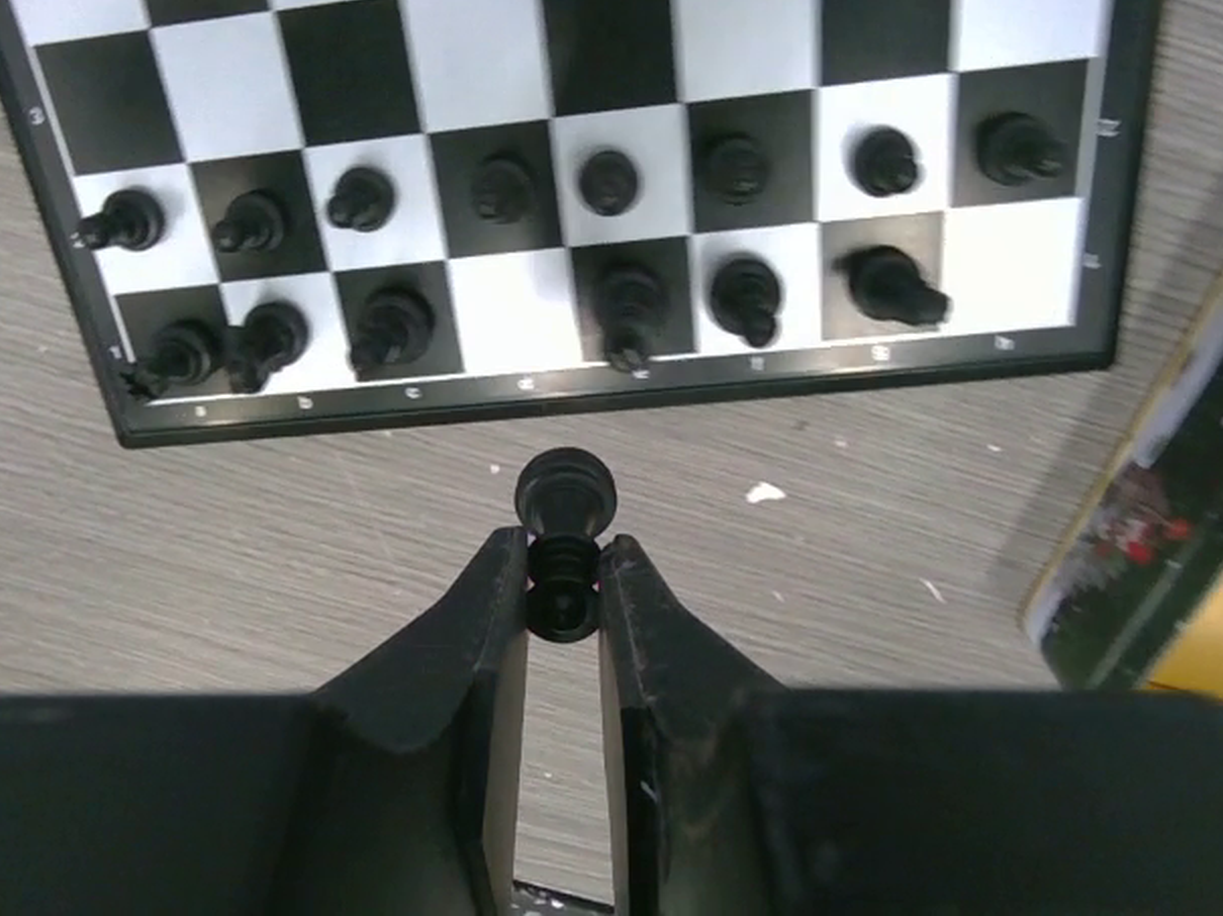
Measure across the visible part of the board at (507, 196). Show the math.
Real size ≈ 27.9 cm
Edges: (37, 196), (1135, 196)
Apparent size = 1135 - 37 = 1098 px
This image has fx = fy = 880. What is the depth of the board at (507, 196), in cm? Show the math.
Distance from the camera = focal length × real size / apparent size = 880 × 27.9 / 1098 = 22.4 cm
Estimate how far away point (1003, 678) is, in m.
0.290
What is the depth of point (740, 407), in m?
0.257
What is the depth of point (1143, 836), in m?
0.030
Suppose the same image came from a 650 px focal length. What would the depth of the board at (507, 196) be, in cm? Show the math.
Distance from the camera = focal length × real size / apparent size = 650 × 27.9 / 1098 = 16.5 cm
